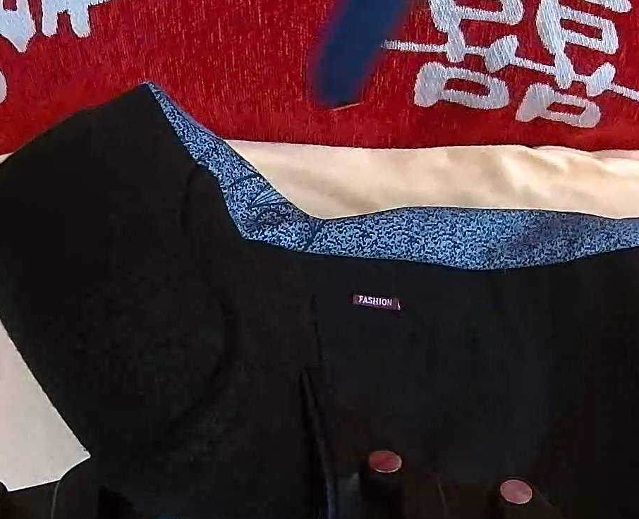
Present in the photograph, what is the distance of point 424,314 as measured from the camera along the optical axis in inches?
7.84

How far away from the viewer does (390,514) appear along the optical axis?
0.07 metres

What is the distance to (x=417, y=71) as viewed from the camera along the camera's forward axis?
250 millimetres

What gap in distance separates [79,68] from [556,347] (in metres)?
0.33

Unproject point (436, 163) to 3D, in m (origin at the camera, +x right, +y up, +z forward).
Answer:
(0.081, 0.064, 0.285)

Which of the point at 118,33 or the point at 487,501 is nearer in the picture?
the point at 487,501

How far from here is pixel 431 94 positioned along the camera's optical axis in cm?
26.3

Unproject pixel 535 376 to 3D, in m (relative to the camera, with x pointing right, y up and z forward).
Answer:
(0.105, -0.054, 0.184)

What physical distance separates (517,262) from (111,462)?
0.21 metres

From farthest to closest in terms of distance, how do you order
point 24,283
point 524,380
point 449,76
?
point 449,76, point 524,380, point 24,283

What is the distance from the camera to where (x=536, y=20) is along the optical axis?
0.703 ft

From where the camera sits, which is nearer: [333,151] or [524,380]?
[524,380]

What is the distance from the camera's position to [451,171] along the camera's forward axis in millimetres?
281

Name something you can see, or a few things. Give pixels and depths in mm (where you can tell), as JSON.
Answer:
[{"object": "small purple label", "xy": [376, 302]}, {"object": "blue patterned waistband", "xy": [457, 239], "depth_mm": 222}]

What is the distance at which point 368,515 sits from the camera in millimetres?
74

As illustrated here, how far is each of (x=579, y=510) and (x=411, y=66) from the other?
0.836 ft

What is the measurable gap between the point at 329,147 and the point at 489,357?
174mm

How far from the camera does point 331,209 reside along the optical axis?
0.873 ft
